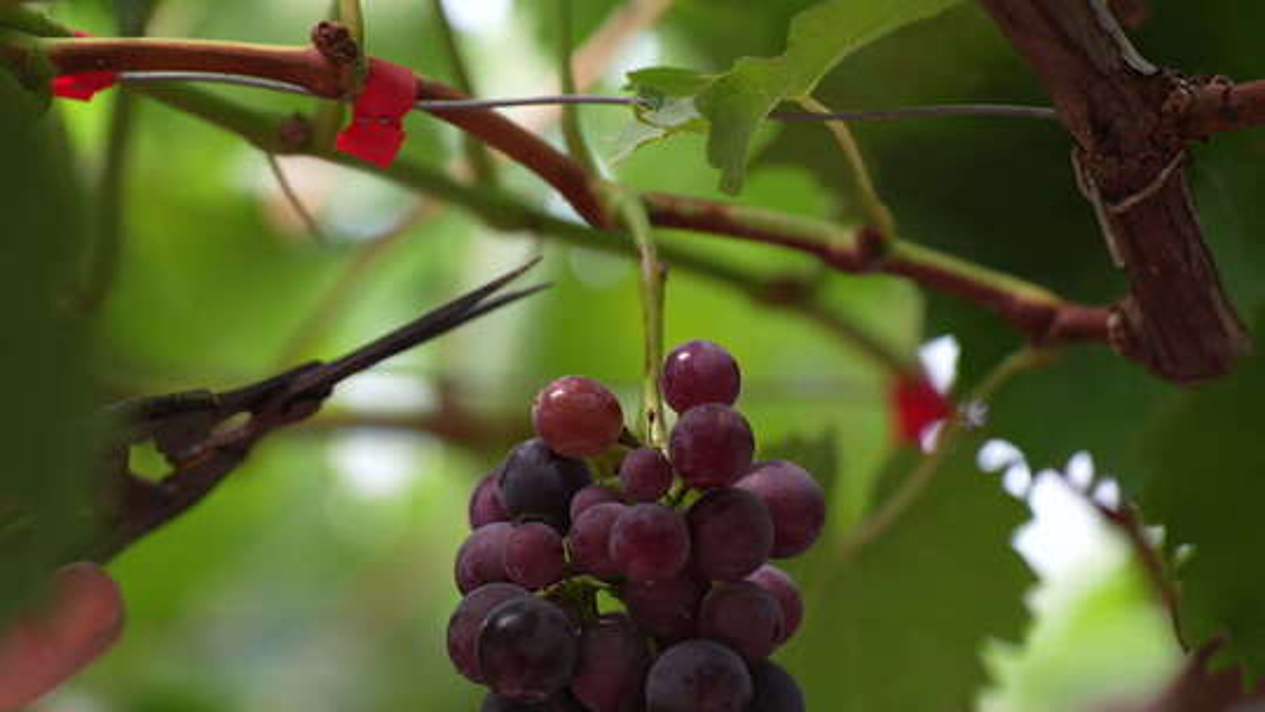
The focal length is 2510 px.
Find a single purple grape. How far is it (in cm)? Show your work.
Pixel: (528, 649)
Edge pixels: (523, 598), (532, 701)
Apparent size = √((532 - 523)² + (701 - 598)²) = 103 px
Actual size ≈ 1.8 cm
Depth = focal length × actual size / apparent size = 2510 × 1.8 / 103 = 43.9 cm
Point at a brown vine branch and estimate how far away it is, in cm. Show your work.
Pixel: (582, 181)
Edge pixels: (57, 40), (1106, 331)
Apparent size = √((1106 - 57)² + (331 - 40)²) = 1089 px
Actual size ≈ 24.1 cm
Depth = focal length × actual size / apparent size = 2510 × 24.1 / 1089 = 55.5 cm
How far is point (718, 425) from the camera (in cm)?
45.6
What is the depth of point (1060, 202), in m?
0.625
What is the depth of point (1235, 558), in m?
0.566
